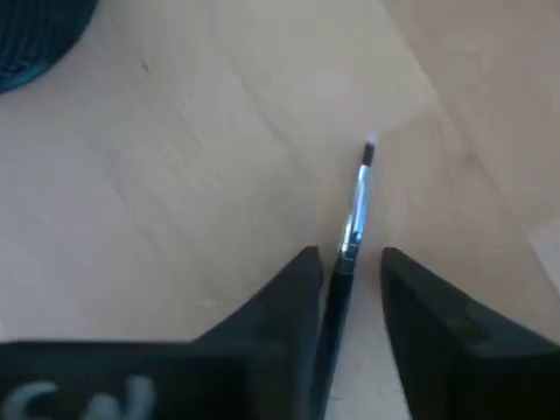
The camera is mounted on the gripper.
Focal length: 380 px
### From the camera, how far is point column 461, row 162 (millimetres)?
87 mm.

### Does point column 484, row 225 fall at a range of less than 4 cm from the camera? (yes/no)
No.

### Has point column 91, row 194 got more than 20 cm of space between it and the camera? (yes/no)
No.

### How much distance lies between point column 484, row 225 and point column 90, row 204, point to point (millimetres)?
92 mm.

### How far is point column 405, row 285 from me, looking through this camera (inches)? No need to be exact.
3 in.

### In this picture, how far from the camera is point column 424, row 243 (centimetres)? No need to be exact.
9 cm.

